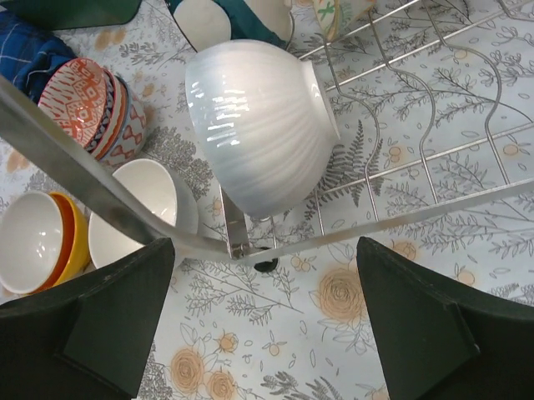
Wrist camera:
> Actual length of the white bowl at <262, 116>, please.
10.3 centimetres
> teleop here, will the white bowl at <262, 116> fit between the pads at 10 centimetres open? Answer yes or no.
Yes
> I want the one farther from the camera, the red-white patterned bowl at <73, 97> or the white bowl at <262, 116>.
The red-white patterned bowl
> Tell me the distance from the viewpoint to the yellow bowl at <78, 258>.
36.7 centimetres
